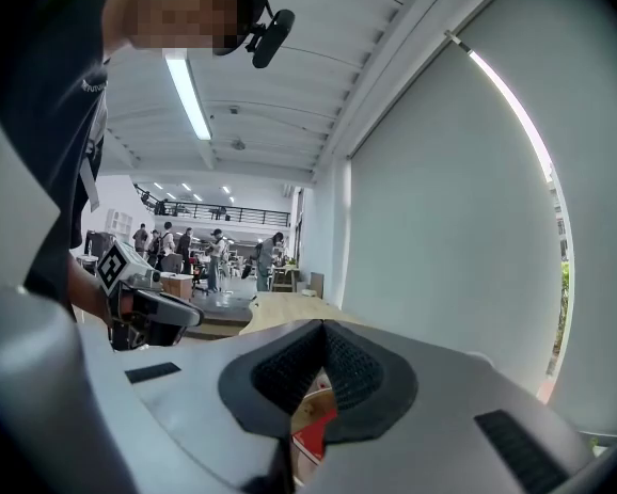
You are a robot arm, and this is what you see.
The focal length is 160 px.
please estimate depth for point (231, 218)
4.0m.
I'd like to know which is nearer the camera: point (345, 210) or point (223, 283).
Point (345, 210).
How far from the camera would you say point (439, 214) is?
0.7m.
Q: distance between point (439, 214) and point (223, 283)?
4.4m.
Is it point (443, 288) or point (242, 218) that's farther from the camera?
Point (242, 218).
